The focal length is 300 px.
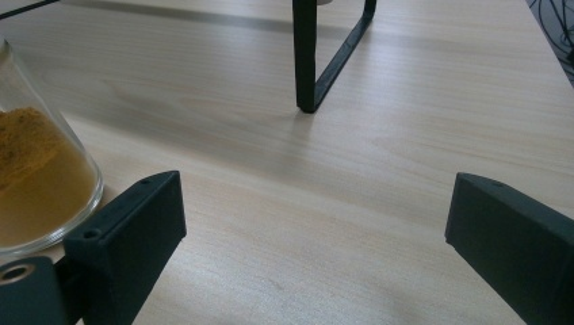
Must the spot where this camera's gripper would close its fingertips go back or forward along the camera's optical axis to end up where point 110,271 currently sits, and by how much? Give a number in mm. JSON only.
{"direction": "back", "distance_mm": 53}

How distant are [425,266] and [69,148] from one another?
0.713 feet

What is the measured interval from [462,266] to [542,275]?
0.377ft

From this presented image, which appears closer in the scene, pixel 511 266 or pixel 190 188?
pixel 511 266

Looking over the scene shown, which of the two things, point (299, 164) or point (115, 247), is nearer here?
point (115, 247)

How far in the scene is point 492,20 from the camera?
402mm

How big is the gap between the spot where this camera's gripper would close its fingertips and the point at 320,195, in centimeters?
9.5

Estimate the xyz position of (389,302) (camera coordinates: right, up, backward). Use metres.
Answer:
(0.054, -0.074, -0.154)

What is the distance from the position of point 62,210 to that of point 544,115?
1.232 ft

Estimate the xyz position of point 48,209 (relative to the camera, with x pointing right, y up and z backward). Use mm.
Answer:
(-134, -26, -164)

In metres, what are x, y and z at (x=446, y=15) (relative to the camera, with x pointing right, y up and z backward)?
(0.229, 0.211, -0.419)

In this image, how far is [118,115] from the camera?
0.28m

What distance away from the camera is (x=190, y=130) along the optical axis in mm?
259

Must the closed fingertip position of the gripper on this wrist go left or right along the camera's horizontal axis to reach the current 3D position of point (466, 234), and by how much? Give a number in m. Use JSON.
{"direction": "right", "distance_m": 0.045}

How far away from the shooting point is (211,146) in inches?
9.59

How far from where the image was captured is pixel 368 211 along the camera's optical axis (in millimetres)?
194

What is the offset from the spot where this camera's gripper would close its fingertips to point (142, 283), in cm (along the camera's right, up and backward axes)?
(-4.4, -2.3, 4.2)

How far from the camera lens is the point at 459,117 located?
0.856 ft

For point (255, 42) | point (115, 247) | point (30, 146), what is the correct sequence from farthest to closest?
point (255, 42), point (30, 146), point (115, 247)

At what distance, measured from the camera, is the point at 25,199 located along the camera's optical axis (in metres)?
0.15

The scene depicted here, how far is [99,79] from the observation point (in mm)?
328

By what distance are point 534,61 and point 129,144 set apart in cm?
42.4

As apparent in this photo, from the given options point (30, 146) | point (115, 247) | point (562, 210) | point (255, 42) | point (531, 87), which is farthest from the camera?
point (255, 42)

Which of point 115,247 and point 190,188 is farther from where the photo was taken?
point 190,188

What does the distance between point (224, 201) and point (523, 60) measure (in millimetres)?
358

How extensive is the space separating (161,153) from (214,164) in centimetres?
4.8

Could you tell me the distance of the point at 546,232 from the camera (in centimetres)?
6.4
